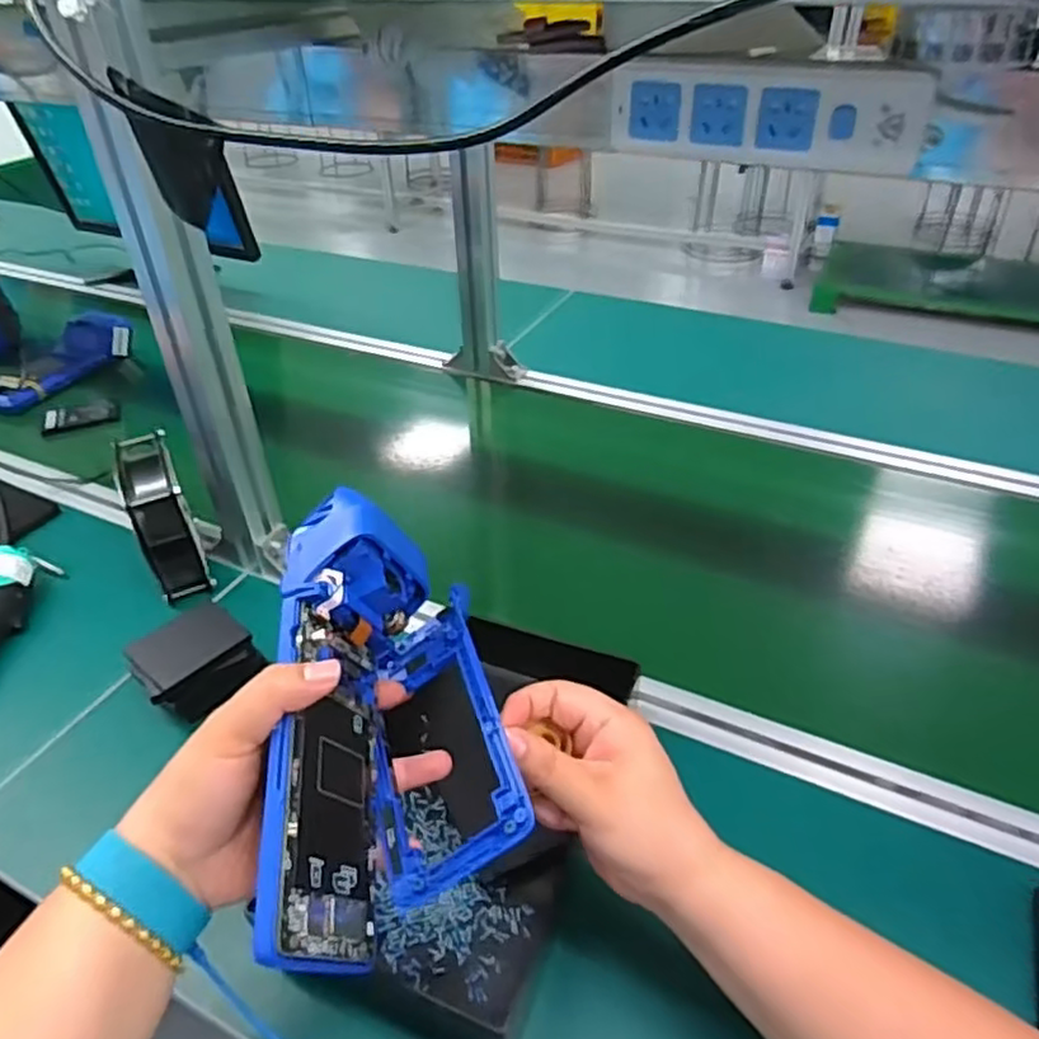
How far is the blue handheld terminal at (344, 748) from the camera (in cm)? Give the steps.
Edges: (347, 486), (308, 974)
Physical size ≈ 24.9 cm
Size in pixels = √((347 − 308)² + (974 − 486)²) = 490 px
Focal length ≈ 760 px
Depth = focal length × physical size / size in pixels = 760 × 24.9 / 490 = 38.6 cm
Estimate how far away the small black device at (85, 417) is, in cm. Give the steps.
Edges: (42, 424), (119, 408)
Physical size ≈ 10.2 cm
Size in pixels = √((119 − 42)² + (424 − 408)²) = 79 px
Depth = focal length × physical size / size in pixels = 760 × 10.2 / 79 = 98.1 cm
